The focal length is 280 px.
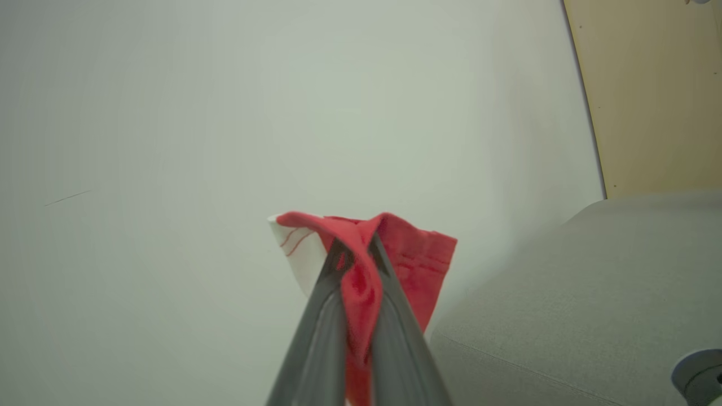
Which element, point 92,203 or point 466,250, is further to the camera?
point 466,250

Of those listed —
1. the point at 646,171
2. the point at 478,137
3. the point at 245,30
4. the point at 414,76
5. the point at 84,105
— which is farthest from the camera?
the point at 646,171

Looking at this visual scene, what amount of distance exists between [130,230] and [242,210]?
236mm

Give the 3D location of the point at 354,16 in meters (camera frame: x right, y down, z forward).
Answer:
(-0.020, -0.600, 0.810)

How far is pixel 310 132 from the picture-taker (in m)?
0.757

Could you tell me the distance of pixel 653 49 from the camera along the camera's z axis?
1.013 m

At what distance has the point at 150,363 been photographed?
585mm

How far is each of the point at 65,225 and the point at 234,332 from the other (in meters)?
0.422

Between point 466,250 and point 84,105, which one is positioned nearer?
point 84,105

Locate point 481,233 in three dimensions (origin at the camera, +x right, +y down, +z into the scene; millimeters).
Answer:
(465, 69, 1061)

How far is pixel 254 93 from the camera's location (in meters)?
0.686

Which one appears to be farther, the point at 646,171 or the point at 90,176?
the point at 646,171

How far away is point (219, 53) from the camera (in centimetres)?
64.6

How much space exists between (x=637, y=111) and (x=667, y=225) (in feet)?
2.582

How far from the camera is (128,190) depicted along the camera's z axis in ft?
1.898

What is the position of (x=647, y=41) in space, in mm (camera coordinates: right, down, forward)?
(1152, -705, 1020)

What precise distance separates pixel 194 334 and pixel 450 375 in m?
0.591

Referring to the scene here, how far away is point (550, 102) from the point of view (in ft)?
4.194

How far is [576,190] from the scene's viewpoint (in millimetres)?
1380

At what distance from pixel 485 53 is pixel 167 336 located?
1393 mm

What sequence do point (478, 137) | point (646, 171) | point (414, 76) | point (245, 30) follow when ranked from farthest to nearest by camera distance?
point (646, 171), point (478, 137), point (414, 76), point (245, 30)

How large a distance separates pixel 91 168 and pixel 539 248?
1163mm

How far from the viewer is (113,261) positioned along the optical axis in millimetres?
566
